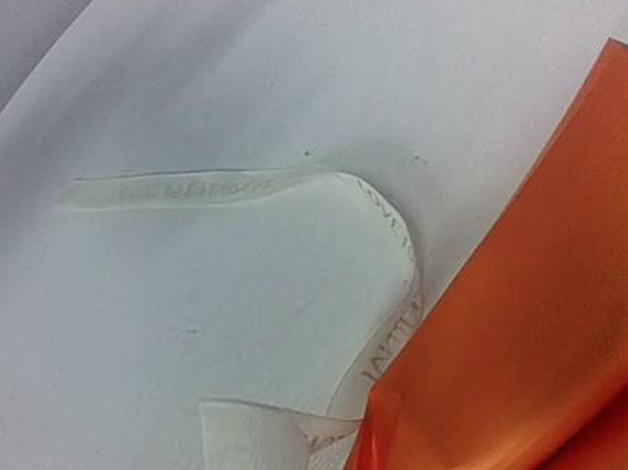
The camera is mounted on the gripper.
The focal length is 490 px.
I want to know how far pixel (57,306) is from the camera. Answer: Roughly 29.9 cm.
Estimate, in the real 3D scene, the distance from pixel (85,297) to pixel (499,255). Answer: Roughly 25.5 cm.
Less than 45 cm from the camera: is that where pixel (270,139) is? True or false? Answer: True.
